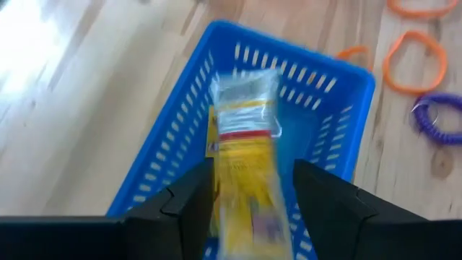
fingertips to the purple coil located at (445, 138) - 17 cm
